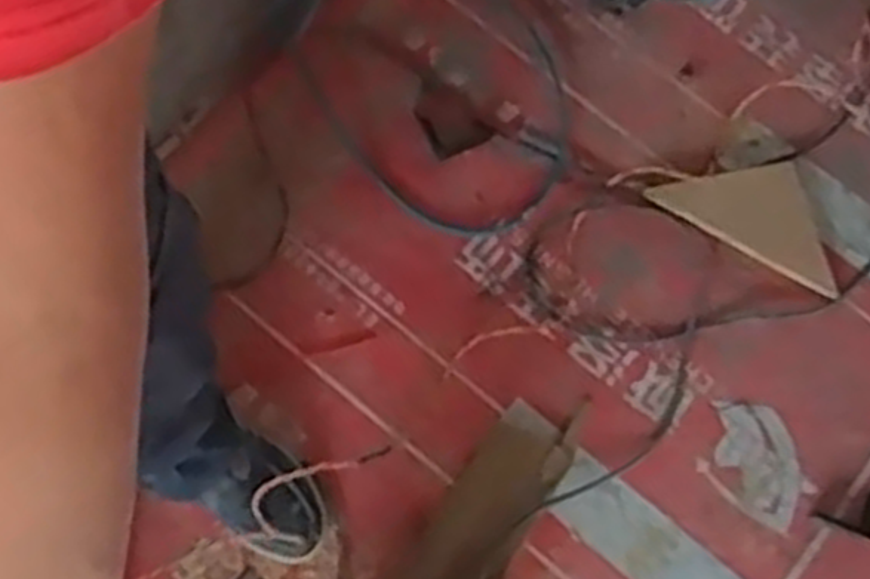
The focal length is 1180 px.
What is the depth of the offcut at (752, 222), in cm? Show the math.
Opposite edges: (645, 190), (837, 296)
Real size: about 27.8 cm
Apparent size = sqrt((837 - 645)^2 + (296 - 190)^2) = 219 px
Distance from the camera = focal length * real size / apparent size = 1180 * 27.8 / 219 = 149.8 cm
